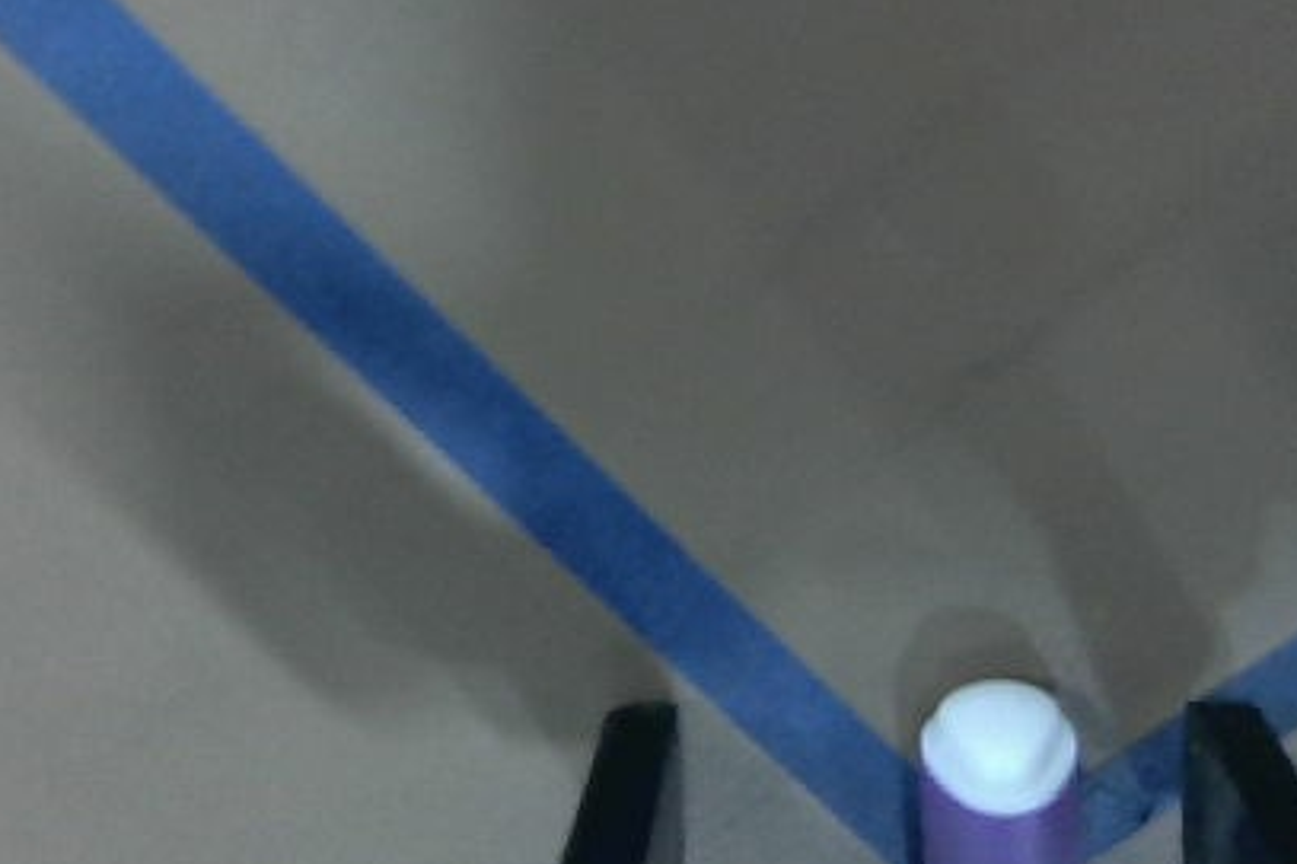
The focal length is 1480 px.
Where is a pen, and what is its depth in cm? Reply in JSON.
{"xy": [999, 852], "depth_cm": 14.0}
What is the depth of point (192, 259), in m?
0.130
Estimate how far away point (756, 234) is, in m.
0.131
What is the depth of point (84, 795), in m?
0.150
